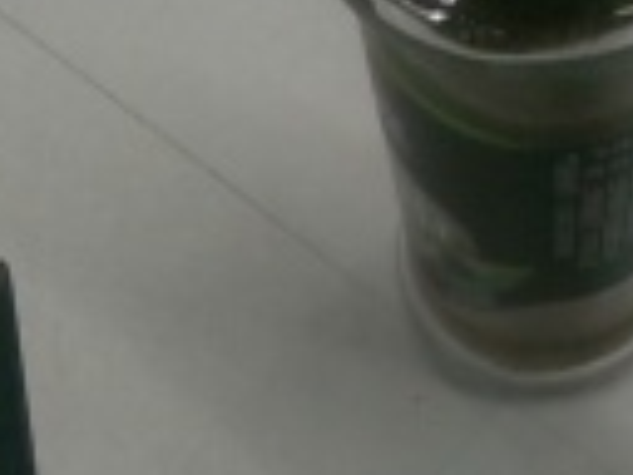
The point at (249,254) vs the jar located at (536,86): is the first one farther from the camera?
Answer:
yep
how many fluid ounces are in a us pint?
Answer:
there are 16 us fluid ounces in a us pint.
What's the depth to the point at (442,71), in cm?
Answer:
9.6 centimetres
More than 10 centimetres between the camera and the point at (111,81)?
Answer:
yep
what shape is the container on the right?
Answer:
roughly cylindrical
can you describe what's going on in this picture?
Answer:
it's a blurry, dim view of a pale surface with a thin dark line running diagonally across it. a clear container with a printed label stands on the right, partly cut off by the frame. a sliver of something dark pokes in at the lower left edge.
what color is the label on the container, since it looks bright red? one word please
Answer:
green
